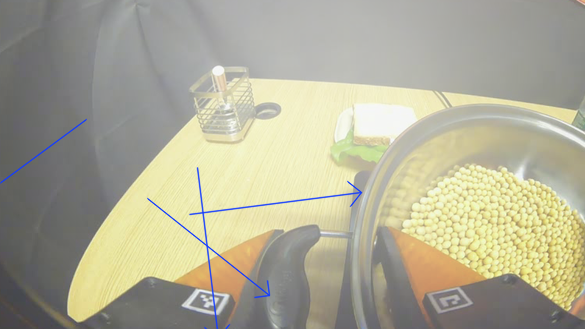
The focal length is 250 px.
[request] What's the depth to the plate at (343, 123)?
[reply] 37.0 cm
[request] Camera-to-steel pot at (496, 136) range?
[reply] 16.9 cm
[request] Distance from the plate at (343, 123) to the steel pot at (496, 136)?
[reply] 23.3 cm
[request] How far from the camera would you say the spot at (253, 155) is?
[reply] 33.4 cm
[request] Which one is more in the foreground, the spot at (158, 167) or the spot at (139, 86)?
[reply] The spot at (158, 167)
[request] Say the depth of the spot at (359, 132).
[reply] 30.8 cm
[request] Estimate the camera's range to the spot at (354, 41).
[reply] 45.8 cm
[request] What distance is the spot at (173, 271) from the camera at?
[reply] 21.0 cm
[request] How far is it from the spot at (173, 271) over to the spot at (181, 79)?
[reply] 53.9 cm
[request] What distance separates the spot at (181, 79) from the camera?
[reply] 56.5 cm
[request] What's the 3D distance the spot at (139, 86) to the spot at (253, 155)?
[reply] 41.5 cm
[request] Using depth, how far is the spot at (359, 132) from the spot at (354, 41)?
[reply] 29.7 cm
